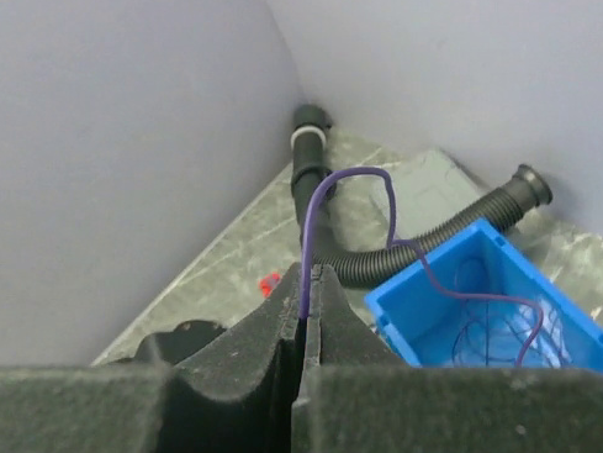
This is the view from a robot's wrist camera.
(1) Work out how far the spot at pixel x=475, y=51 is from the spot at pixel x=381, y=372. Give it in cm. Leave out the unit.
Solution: 57.7
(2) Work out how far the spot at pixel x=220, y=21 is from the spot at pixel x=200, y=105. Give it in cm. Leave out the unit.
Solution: 12.1
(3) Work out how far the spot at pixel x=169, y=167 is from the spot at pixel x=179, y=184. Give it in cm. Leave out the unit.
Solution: 3.4
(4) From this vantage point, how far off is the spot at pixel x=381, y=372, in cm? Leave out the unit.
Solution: 3.3
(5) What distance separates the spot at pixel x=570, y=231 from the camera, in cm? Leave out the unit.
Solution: 62.5
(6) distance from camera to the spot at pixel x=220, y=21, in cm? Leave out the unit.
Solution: 74.9
